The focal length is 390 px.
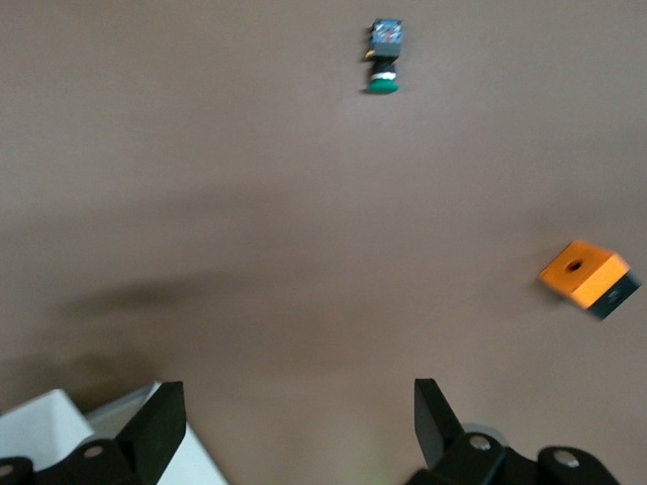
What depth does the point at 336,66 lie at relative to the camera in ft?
1.602

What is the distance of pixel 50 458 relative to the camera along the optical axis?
1.317 feet

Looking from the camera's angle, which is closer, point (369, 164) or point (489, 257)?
point (369, 164)

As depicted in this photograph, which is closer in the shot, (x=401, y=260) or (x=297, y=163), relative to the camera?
(x=297, y=163)

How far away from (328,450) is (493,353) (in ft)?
1.020

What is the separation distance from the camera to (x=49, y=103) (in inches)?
18.58

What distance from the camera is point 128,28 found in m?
0.460

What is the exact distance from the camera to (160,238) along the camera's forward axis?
526 mm

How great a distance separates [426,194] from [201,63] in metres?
0.334

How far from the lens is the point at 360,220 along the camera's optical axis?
1.781ft

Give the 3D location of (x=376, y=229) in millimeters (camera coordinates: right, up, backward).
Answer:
(71, 20, -548)

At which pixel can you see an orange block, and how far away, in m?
[587, 278], 0.512 m

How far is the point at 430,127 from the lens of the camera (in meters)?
0.517

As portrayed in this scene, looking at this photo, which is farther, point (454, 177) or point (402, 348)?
point (402, 348)

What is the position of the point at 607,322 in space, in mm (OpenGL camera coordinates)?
(448, -126, -617)

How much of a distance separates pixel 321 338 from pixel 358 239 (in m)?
0.160

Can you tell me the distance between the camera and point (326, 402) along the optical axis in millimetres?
614

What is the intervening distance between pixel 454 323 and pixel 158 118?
1.657 feet
